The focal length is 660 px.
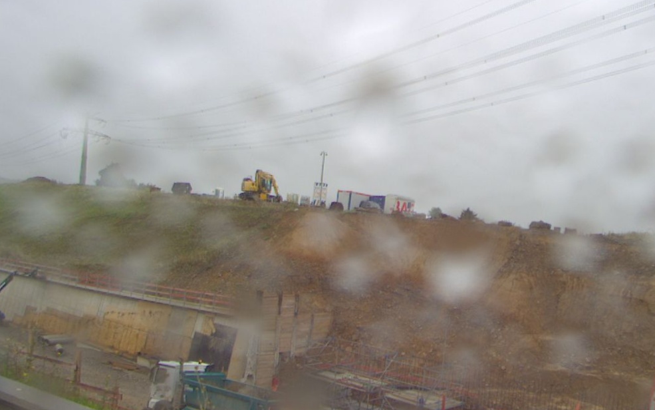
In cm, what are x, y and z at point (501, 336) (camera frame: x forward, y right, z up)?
(5183, 1414, -1024)

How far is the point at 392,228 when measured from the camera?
229 ft

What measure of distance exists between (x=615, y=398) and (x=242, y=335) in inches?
1073

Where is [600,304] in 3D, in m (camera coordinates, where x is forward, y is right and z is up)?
(53.91, 23.36, -8.14)

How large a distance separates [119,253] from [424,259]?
33.9 m

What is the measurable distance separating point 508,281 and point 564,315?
222 inches

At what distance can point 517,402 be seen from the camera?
40598 millimetres

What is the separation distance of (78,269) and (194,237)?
13640 mm

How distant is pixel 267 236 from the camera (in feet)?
215

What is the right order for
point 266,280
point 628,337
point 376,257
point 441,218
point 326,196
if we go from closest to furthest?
point 628,337
point 266,280
point 376,257
point 441,218
point 326,196

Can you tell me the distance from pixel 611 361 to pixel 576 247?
15.3 meters

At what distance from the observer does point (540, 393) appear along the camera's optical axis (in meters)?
43.6

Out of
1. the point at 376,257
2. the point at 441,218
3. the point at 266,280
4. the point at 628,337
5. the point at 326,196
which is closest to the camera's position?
the point at 628,337

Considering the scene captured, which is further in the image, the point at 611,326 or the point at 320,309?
the point at 320,309

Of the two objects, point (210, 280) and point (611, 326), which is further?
point (210, 280)

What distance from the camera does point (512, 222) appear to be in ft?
217

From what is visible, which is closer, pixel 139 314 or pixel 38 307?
pixel 139 314

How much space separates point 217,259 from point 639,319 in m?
38.2

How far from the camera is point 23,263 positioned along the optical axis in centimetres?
8277

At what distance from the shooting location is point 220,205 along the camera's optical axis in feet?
257

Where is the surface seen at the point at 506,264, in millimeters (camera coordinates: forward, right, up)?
(59506, 16597, -5251)

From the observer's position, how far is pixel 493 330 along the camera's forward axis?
5241cm

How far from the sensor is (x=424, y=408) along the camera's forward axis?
3734 centimetres
